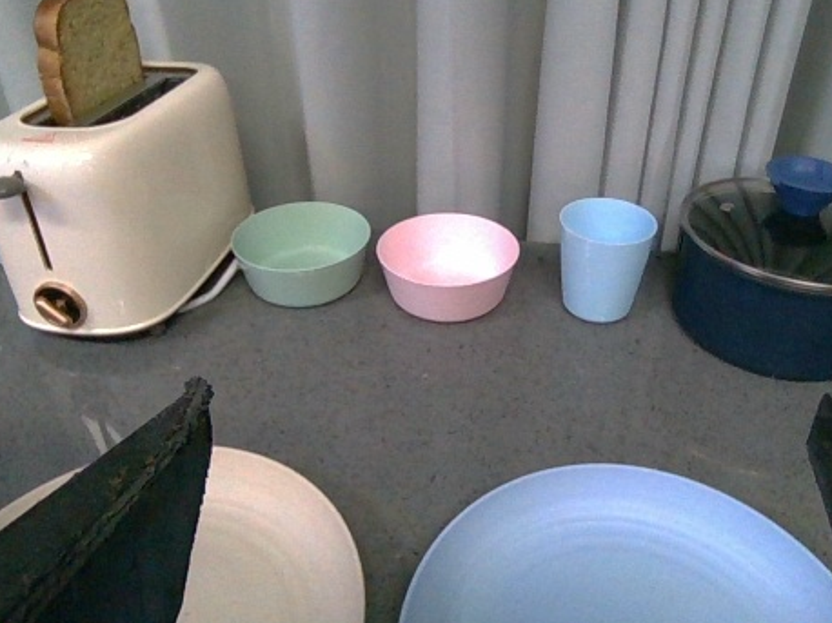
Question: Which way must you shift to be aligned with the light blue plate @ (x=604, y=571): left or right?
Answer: Right.

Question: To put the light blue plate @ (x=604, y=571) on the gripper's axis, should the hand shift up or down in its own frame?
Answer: Down.

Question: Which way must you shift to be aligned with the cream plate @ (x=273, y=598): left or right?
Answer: Left.

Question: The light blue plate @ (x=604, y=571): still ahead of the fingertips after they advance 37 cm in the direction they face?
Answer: No.

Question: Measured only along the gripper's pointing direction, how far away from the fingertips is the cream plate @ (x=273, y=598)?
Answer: 5.9 in.

